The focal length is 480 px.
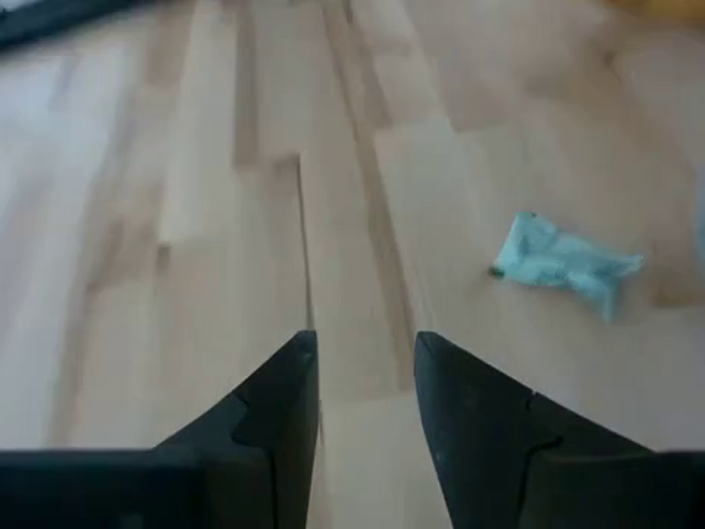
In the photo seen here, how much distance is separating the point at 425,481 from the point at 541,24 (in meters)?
0.273

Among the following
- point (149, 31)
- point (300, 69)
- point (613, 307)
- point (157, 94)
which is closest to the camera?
point (613, 307)

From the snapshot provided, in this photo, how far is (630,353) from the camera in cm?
17.7

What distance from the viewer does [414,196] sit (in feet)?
0.794

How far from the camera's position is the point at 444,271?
21.3cm

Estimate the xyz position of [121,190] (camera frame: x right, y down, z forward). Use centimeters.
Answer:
(-15.0, -4.8, 29.9)

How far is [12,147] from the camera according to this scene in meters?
0.361

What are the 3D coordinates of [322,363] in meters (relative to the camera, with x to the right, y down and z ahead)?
(-0.013, 0.042, 0.201)

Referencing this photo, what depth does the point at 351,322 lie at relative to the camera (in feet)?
0.685

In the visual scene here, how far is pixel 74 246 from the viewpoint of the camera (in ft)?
0.916

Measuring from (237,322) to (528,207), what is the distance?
14.5cm

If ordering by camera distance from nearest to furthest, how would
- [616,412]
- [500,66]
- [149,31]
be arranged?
[616,412], [500,66], [149,31]

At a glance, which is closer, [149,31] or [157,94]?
[157,94]

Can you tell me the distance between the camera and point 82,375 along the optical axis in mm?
224

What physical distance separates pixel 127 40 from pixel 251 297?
329 mm

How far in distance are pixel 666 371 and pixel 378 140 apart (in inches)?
6.89

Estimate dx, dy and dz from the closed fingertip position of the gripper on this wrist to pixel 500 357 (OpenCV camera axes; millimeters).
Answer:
(53, 16, 76)

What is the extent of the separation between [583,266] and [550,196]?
0.046 meters

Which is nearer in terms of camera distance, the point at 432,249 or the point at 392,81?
the point at 432,249

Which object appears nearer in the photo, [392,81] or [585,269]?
[585,269]

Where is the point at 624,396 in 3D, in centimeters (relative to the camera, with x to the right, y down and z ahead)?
(9.4, 4.6, 16.9)

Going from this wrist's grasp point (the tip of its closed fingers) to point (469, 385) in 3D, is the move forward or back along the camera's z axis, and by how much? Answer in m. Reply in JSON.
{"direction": "back", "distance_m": 0.032}

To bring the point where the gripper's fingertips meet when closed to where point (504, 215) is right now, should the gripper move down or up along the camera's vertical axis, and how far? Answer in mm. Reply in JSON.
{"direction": "up", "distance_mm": 43}

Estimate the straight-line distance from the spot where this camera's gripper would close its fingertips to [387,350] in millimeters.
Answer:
90

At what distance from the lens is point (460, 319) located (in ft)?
0.653

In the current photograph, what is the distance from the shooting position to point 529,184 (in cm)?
23.0

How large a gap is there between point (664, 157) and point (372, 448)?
0.600 ft
